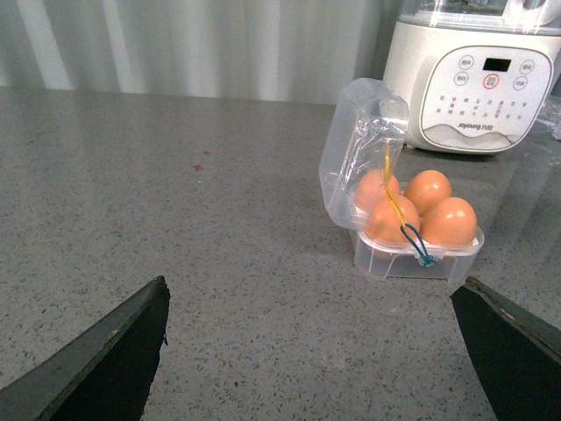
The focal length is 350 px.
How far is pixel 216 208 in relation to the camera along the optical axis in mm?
359

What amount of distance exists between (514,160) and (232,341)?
502mm

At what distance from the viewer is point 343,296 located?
0.26 m

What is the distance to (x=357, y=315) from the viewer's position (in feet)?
0.81

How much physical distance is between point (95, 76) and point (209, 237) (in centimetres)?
59.8

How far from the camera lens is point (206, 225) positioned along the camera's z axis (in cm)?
33.2

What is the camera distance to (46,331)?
0.22 metres

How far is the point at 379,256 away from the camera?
267mm

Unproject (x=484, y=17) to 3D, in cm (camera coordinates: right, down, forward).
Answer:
(26.5, -25.6, 44.9)

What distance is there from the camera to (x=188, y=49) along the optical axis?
2.250 feet

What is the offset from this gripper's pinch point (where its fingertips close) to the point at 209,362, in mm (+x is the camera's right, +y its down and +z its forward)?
(-51, 67, 108)

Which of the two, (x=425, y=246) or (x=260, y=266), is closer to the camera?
(x=425, y=246)

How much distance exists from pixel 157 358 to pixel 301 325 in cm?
15.4

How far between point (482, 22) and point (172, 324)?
0.51m

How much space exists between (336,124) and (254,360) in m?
0.17

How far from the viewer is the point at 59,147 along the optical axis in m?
0.47

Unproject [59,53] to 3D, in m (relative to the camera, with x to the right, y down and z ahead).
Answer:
(-0.445, -0.326, 0.698)

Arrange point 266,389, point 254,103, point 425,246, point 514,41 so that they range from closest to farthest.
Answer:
point 266,389
point 425,246
point 514,41
point 254,103

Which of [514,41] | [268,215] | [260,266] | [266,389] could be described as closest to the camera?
[266,389]

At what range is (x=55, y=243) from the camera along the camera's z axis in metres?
0.30

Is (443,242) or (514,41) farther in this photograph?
(514,41)

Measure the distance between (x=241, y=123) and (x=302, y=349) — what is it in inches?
18.13

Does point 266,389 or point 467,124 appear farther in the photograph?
point 467,124

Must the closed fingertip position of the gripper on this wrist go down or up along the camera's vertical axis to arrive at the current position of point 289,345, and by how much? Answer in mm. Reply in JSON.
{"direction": "down", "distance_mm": 61}

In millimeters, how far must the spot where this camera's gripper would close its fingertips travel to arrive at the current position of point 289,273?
179

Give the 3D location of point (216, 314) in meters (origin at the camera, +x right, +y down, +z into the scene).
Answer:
(-0.043, 0.068, 0.241)

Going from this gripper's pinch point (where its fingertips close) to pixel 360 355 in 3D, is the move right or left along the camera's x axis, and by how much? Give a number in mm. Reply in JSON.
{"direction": "right", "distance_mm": 42}
